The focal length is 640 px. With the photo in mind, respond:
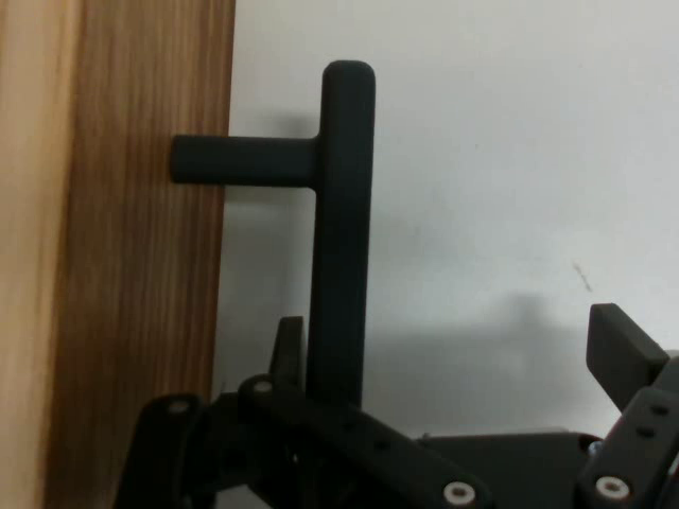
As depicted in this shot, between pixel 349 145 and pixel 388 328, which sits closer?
pixel 349 145

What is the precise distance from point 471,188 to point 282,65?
0.082 m

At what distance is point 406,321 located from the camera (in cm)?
22.1

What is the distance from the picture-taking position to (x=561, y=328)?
0.705 ft

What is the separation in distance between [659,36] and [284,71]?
0.130 meters

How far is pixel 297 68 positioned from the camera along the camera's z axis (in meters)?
0.233

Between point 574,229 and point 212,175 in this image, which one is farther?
point 574,229

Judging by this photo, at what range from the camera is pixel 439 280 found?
0.725 ft

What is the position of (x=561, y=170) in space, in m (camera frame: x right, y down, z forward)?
(0.075, -0.029, 0.220)

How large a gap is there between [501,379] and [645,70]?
11.6 centimetres

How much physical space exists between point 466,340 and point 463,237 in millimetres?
36

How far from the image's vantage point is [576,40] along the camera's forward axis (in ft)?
0.734

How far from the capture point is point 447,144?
22.5 cm

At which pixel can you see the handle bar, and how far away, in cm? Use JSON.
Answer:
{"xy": [342, 234], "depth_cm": 16.0}

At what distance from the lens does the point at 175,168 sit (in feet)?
0.564

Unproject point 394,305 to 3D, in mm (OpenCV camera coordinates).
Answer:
(19, 18, 222)

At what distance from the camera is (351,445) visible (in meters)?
0.108
